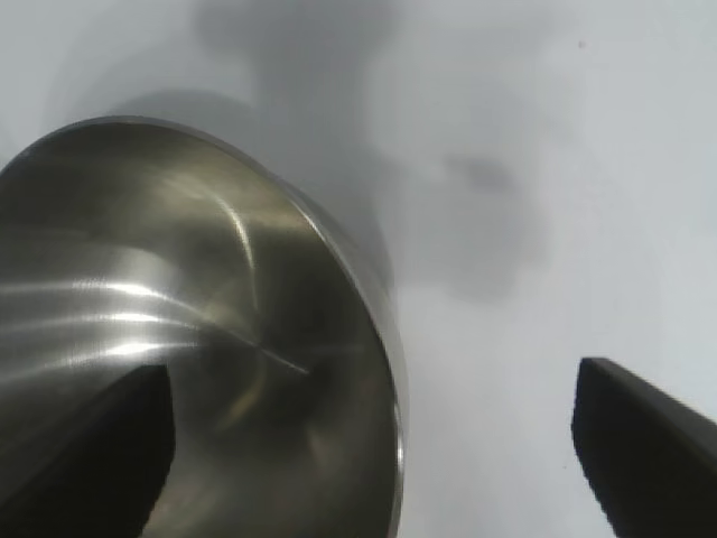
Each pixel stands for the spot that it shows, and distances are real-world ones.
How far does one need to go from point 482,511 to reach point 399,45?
19.5 cm

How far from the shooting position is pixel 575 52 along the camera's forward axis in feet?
0.716

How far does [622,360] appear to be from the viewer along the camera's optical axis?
0.715 feet

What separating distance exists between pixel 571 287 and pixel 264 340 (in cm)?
13.2

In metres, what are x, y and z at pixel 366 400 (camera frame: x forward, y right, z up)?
(0.240, 0.002, -0.060)

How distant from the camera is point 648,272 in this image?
214 millimetres

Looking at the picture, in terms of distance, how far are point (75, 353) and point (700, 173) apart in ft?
0.830

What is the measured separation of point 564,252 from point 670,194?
0.042 meters

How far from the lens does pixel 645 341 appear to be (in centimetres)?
21.5

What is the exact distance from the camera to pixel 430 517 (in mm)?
244

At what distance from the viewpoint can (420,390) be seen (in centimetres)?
24.3

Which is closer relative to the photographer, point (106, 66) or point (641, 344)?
point (641, 344)

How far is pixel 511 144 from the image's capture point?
22.7 centimetres

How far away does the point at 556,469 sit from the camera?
0.227m

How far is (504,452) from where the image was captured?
233 millimetres

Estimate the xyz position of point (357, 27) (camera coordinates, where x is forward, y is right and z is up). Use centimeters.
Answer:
(24.4, -0.2, 9.7)

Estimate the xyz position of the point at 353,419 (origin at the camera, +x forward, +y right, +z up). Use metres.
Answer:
(0.242, -0.004, -0.068)

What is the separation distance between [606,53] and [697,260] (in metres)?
0.083

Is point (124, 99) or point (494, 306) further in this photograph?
point (124, 99)

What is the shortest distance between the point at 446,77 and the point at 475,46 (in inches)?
0.63
